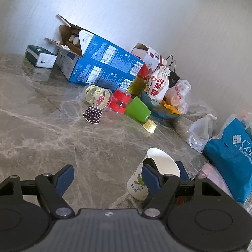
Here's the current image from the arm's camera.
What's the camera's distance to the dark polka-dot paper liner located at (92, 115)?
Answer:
Approximately 374 millimeters
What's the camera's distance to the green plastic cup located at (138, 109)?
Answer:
Approximately 525 millimeters
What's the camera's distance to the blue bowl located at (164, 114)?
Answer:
Approximately 679 millimeters
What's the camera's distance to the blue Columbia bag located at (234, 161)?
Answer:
Approximately 495 millimeters
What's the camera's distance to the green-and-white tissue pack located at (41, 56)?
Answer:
Approximately 496 millimeters
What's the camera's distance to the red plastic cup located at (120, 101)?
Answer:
Approximately 500 millimeters
